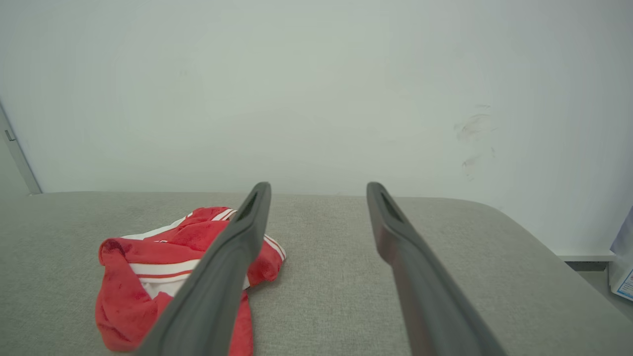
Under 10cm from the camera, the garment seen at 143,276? No
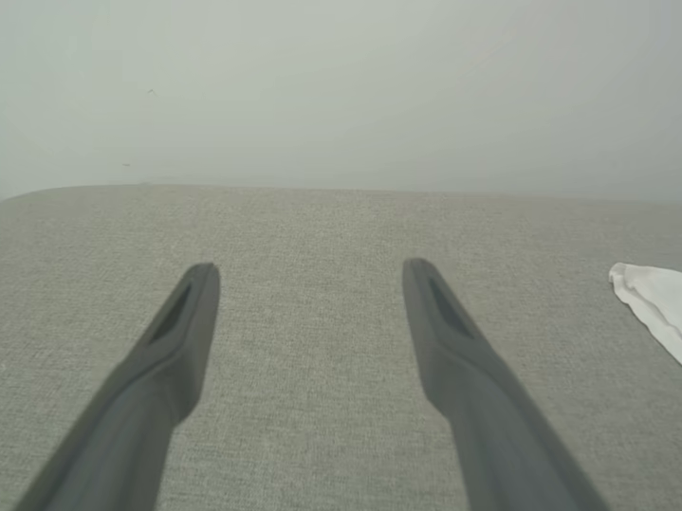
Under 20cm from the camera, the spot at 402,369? No
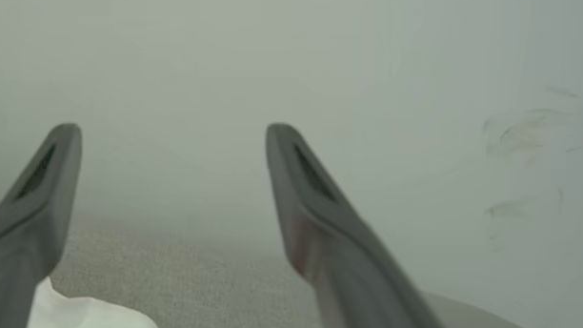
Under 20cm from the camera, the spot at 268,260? No
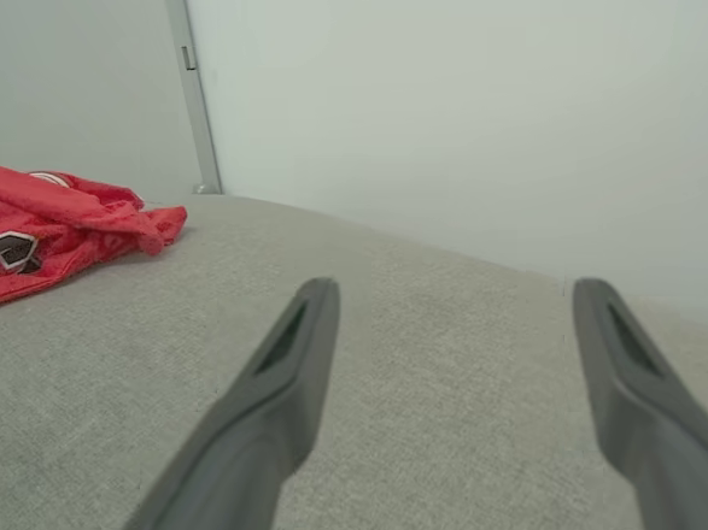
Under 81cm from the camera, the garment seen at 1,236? Yes
